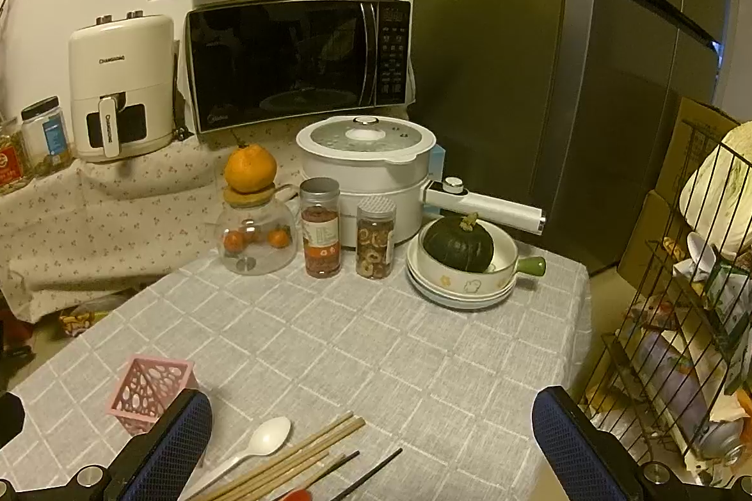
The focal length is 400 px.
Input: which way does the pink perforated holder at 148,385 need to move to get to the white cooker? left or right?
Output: Right
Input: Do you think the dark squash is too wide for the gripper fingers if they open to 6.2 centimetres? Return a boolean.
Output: True
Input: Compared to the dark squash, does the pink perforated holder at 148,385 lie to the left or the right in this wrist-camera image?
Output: Left
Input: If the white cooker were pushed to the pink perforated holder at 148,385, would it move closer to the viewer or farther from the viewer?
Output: Closer
